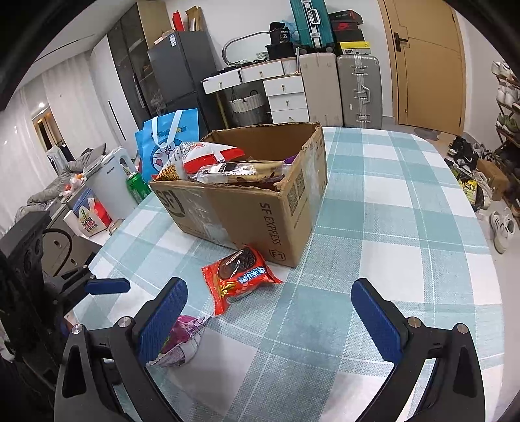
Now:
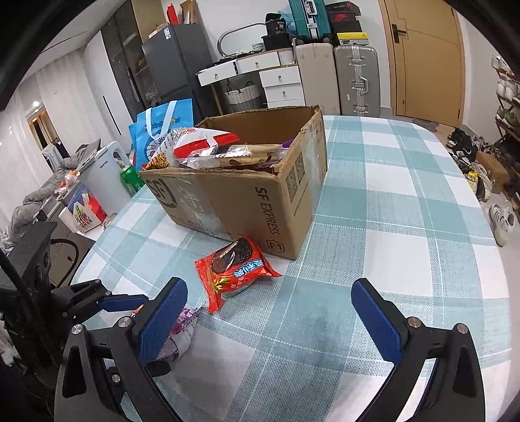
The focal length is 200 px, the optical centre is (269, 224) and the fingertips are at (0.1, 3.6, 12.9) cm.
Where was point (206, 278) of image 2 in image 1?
[212, 284]
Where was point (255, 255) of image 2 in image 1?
[258, 263]
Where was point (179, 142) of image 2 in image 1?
[188, 157]
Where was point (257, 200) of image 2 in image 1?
[261, 214]
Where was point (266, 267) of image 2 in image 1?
[269, 274]
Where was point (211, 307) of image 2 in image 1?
[217, 310]
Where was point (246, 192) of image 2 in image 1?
[251, 206]
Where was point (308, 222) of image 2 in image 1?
[308, 233]
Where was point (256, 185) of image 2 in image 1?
[260, 200]
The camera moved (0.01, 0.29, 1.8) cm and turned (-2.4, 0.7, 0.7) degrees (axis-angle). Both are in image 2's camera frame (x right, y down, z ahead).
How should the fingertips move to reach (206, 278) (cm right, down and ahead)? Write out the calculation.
Match in image 1: (212, 284)
Lens distortion: small
Without the rotation = (212, 284) rotated by (2.4, -0.7, -0.7) degrees = (211, 276)
Shift in x = 211 - 206 = 5 px, too small to triangulate
Depth: about 20.5 cm
Right of the camera: about -6.9 cm
Down from the camera: about 5.9 cm
From the fingertips = (right, down, depth) - fingertips = (-6.9, 5.9, 20.5) - (0.1, 3.6, 12.9) = (-7.0, 2.3, 7.6) cm
Is that point where the fingertips would close? no
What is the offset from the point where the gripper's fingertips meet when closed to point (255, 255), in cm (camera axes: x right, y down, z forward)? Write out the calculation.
Match in image 1: (258, 263)
Lens distortion: small
Without the rotation = (258, 263) rotated by (2.4, -0.7, -0.7) degrees = (256, 255)
Shift in x = 256 - 255 = 1 px, too small to triangulate
Depth: about 19.5 cm
Right of the camera = (x - centre x) * depth / focal length = (255 - 269) * 19.5 / 200 = -1.4 cm
Down from the camera = (y - centre y) * depth / focal length = (255 - 224) * 19.5 / 200 = 3.0 cm
From the fingertips = (right, down, depth) - fingertips = (-1.4, 3.0, 19.5) - (0.1, 3.6, 12.9) = (-1.5, -0.6, 6.6) cm
Is that point where the fingertips would close? no
